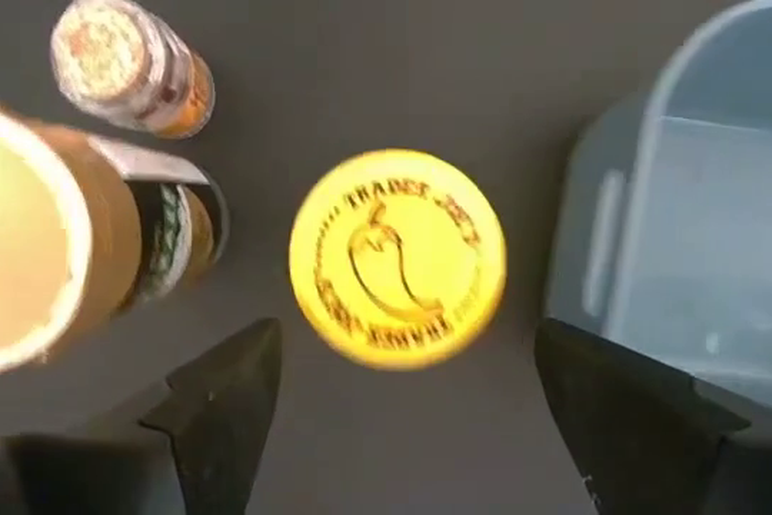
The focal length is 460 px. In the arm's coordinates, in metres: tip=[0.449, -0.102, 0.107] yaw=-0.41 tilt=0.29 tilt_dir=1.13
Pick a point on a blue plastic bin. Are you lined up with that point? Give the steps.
Blue plastic bin: at (685, 228)
Where the gripper would land: (409, 338)
Error right in the picture ≈ 0.138 m
Error up in the picture ≈ 0.026 m
Picture right, in the arm's axes = (cos(yaw), sin(yaw)) = (cos(-0.41), sin(-0.41)) = (0.917, -0.399)
Picture up, in the arm's axes = (-sin(yaw), cos(yaw)) = (0.399, 0.917)
Move = error right × picture right + error up × picture up = 0.138 × (0.917, -0.399) + 0.026 × (0.399, 0.917) = (0.137, -0.031) m
New position = tip + move = (0.449, -0.102) + (0.137, -0.031) = (0.586, -0.133) m
Length of the move = √(0.137² + (-0.031)²) = 0.140 m
Lined up (within 0.02 m)? 0.140 ≥ 0.02, so no
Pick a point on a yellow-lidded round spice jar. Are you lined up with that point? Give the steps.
Yellow-lidded round spice jar: at (396, 258)
Where the gripper would land: (409, 338)
Error right in the picture ≈ -0.004 m
Error up in the picture ≈ 0.019 m
Picture right, in the arm's axes = (cos(yaw), sin(yaw)) = (cos(-0.41), sin(-0.41)) = (0.917, -0.399)
Picture up, in the arm's axes = (-sin(yaw), cos(yaw)) = (0.399, 0.917)
Move = error right × picture right + error up × picture up = -0.004 × (0.917, -0.399) + 0.019 × (0.399, 0.917) = (0.004, 0.019) m
New position = tip + move = (0.449, -0.102) + (0.004, 0.019) = (0.453, -0.083) m
Length of the move = √(0.004² + 0.019²) = 0.019 m
Lined up (within 0.02 m)? 0.019 < 0.02, so yes
